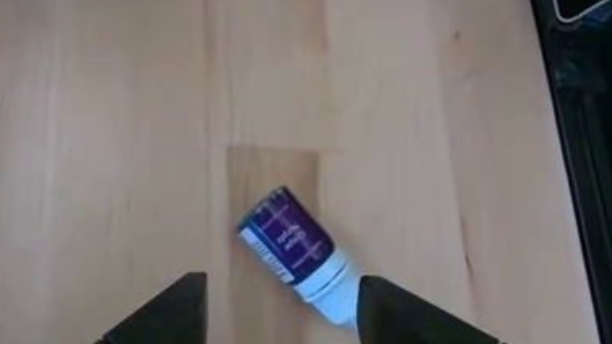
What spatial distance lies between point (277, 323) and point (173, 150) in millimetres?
60

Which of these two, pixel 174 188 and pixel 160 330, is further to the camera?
pixel 174 188

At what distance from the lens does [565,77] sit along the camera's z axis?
220mm

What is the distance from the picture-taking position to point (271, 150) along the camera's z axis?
168mm

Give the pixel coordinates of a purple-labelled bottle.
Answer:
(293, 246)

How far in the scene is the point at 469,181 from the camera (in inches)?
7.56

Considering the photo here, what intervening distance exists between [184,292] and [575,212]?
6.56 inches

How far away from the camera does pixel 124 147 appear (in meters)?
0.15

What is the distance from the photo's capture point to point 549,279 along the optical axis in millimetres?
192

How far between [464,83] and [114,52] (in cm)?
12.6

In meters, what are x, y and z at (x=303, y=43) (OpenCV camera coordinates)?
(-0.002, -0.044, 0.185)

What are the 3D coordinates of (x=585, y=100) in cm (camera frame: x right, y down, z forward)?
(10.7, -2.7, 21.9)

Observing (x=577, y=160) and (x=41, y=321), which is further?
(x=577, y=160)

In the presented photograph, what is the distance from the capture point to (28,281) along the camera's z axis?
130mm

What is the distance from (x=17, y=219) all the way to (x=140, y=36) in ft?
0.22

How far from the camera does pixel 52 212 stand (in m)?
0.14

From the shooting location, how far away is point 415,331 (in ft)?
0.27

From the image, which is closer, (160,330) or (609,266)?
(160,330)
